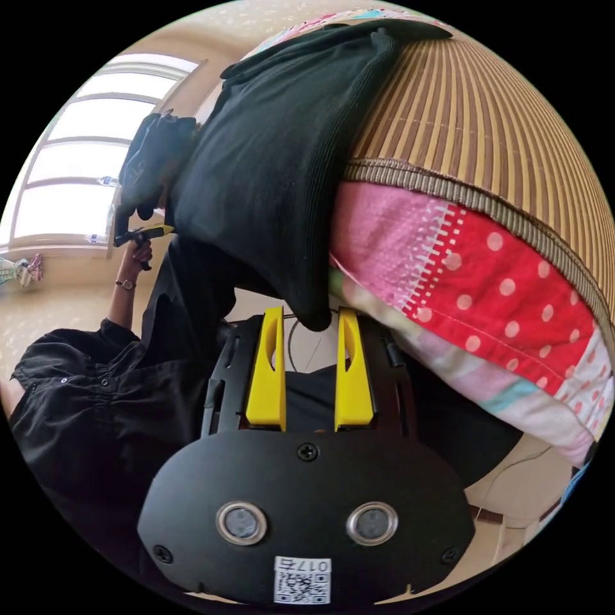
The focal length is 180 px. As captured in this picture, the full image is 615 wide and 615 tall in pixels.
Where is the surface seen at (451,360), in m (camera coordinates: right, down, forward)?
(0.099, 0.031, 0.098)

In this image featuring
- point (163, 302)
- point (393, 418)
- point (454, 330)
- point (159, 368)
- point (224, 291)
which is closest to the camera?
point (393, 418)

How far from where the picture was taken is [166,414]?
0.739ft

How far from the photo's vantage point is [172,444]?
195 millimetres

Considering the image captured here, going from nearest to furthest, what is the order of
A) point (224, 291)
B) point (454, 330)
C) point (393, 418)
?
point (393, 418)
point (454, 330)
point (224, 291)

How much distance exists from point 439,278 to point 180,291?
515mm

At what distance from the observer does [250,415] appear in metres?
0.060

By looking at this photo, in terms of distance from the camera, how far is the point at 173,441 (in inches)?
7.90

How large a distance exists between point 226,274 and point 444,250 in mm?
539

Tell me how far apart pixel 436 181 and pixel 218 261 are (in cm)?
53.5

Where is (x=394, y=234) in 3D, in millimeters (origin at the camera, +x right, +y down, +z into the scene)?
(47, -43, 85)

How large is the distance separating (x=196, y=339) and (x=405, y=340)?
0.435 meters

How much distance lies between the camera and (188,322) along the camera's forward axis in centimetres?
38.7

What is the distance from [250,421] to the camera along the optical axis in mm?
59

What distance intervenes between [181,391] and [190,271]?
0.328 m

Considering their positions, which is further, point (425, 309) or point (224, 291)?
point (224, 291)

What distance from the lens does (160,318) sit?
1.144 ft

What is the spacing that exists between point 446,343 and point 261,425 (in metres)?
0.112

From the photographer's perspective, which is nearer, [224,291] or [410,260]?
[410,260]

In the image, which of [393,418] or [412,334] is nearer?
[393,418]

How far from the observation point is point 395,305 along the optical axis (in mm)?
105

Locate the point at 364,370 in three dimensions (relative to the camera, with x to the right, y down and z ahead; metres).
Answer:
(0.026, 0.025, 0.076)

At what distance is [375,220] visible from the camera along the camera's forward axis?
89mm
